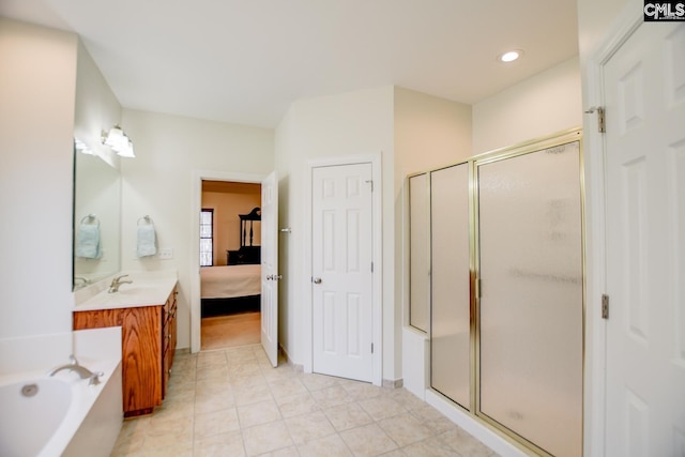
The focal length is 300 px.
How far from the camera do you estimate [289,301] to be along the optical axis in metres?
3.23

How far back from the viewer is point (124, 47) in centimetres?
221

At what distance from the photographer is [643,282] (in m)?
0.97

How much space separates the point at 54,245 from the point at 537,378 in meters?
3.09

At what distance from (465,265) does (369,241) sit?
896 mm

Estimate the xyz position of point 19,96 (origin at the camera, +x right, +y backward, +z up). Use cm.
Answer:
(-205, -190, 83)

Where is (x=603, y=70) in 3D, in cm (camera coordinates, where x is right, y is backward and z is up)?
(102, -118, 62)

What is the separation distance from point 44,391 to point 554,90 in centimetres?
413

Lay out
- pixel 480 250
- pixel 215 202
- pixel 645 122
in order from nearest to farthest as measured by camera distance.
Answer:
pixel 645 122 → pixel 480 250 → pixel 215 202

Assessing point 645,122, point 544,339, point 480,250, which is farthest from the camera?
point 480,250

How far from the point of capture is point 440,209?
241 cm

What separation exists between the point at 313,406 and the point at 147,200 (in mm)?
2771

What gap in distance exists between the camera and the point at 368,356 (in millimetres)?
2789

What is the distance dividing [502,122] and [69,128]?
138 inches

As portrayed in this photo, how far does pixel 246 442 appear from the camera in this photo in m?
1.98

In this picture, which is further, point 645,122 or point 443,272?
point 443,272

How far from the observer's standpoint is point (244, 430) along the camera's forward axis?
6.91ft

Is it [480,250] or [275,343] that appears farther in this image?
[275,343]

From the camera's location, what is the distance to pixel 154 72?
255 cm

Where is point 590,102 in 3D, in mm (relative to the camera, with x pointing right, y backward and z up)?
(1017, -1232, 518)

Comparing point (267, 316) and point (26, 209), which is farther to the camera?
point (267, 316)

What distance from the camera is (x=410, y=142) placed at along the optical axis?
2.83 m

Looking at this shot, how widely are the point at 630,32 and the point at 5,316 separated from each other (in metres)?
3.38
